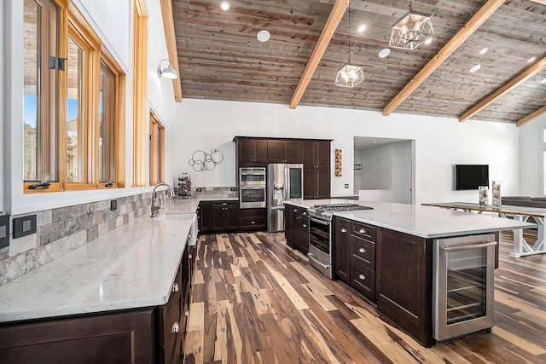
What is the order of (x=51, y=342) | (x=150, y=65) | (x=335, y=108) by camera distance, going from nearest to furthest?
1. (x=51, y=342)
2. (x=150, y=65)
3. (x=335, y=108)

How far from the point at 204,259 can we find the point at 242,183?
2353 mm

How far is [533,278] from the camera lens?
333 cm

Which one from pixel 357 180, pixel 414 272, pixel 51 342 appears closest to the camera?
pixel 51 342

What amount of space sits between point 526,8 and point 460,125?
4.06m

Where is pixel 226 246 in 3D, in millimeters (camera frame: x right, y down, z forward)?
(-847, 1181, 4922)

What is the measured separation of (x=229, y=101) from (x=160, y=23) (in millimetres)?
2711

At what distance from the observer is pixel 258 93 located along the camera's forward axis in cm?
662

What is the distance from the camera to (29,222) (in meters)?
1.07

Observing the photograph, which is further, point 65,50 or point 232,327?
point 232,327

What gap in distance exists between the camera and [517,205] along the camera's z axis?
5926mm

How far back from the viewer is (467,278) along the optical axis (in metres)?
2.11

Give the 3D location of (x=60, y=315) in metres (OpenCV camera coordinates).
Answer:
(-0.64, 0.40, 0.81)

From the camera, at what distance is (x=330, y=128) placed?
24.4 feet

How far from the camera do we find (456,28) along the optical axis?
5355 mm

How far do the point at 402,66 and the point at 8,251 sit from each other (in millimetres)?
7200

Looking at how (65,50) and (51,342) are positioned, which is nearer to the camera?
(51,342)

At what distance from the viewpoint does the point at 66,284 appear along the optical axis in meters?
0.98

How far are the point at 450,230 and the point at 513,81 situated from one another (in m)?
7.75

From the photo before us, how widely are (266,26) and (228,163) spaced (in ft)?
10.2

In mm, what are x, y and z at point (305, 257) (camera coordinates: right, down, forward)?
(507, 1171, 4168)

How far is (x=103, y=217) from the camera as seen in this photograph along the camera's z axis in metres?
1.88

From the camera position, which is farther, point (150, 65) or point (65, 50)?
point (150, 65)
